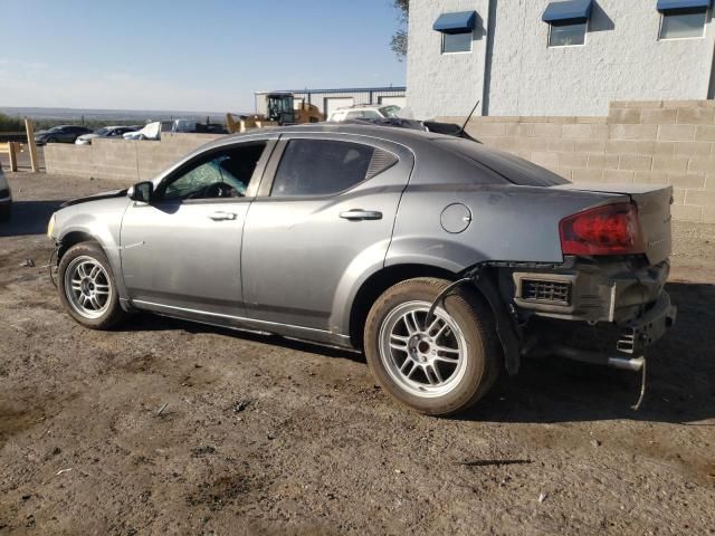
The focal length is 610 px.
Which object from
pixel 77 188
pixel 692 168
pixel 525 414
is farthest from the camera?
pixel 77 188

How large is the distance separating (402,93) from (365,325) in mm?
40184

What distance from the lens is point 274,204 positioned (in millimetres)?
4102

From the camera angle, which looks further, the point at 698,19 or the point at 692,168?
the point at 698,19

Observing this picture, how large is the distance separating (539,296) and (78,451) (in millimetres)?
2571

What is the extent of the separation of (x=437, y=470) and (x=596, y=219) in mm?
1517

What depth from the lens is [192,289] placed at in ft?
14.6

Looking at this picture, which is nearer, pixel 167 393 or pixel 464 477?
pixel 464 477

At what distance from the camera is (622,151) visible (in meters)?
9.88

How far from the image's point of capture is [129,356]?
4.56m

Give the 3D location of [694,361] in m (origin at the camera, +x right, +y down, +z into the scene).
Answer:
(2.42, 0.67, 4.36)

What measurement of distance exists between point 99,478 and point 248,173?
227 cm

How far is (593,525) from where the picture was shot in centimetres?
258

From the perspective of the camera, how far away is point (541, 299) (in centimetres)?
320

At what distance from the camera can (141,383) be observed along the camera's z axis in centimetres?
408

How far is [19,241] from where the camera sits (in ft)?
29.8

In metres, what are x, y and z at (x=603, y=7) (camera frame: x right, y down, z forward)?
(7.39, -7.83, 18.22)

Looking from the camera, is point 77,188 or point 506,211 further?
point 77,188

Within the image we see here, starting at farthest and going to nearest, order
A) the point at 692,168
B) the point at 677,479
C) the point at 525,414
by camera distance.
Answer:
the point at 692,168, the point at 525,414, the point at 677,479

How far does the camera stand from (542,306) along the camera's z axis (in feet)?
10.5

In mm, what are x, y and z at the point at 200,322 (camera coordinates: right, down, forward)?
(-1186, 409, 4590)

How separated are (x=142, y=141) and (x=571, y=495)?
1664 centimetres

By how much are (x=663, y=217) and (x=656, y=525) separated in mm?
1849
